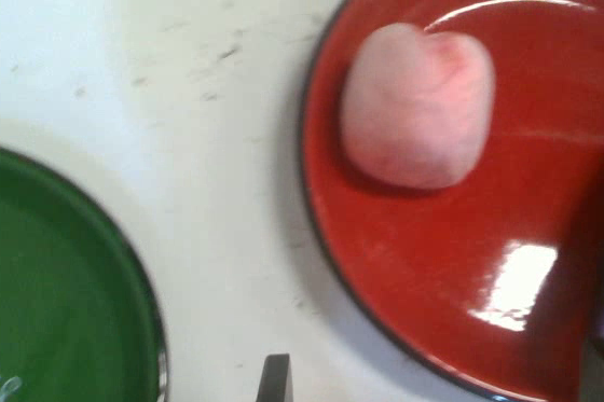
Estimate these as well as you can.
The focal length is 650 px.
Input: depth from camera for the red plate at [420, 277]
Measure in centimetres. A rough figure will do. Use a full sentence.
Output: The distance between the lens and the red plate at [420, 277] is 31 cm.
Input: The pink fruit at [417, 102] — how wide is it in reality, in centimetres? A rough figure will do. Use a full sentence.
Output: The estimated width of the pink fruit at [417, 102] is 7 cm.
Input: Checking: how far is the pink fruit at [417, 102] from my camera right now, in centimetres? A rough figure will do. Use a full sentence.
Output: The distance between the lens and the pink fruit at [417, 102] is 26 cm.
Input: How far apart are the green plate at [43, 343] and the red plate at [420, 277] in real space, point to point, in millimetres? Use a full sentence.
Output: The Euclidean distance from the green plate at [43, 343] to the red plate at [420, 277] measures 176 mm.
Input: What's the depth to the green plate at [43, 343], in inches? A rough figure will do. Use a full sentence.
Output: The estimated depth of the green plate at [43, 343] from the camera is 12 in.
